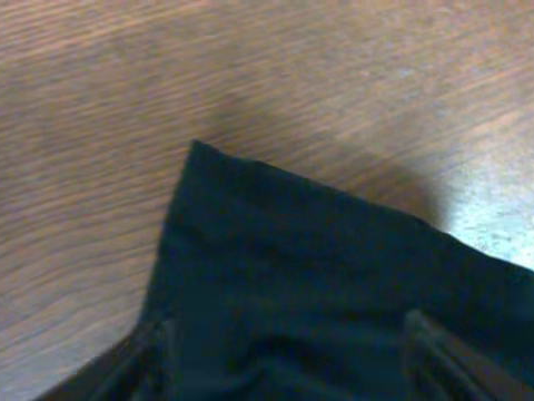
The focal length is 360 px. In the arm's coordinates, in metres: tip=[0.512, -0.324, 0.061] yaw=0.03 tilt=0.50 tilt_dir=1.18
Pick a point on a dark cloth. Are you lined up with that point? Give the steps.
Dark cloth: pixel (302, 256)
Where the gripper would land: (256, 277)
Offset right in the image ≈ 0.020 m
Offset up in the image ≈ 0.009 m
Image right, in the arm's axes = (cos(yaw), sin(yaw)) = (cos(0.03), sin(0.03)) = (1.000, 0.030)
Image up, in the arm's axes = (-sin(yaw), cos(yaw)) = (-0.030, 1.000)
Move = offset right * image right + offset up * image up = 0.020 * (1.000, 0.030) + 0.009 * (-0.030, 1.000) = (0.020, 0.010) m
Goal = tip + move = (0.512, -0.324) + (0.020, 0.010) = (0.532, -0.314) m
Distance to move = sqrt(0.020^2 + 0.010^2) = 0.022 m
Lined up (within 0.02 m)? 0.022 >= 0.02, so no
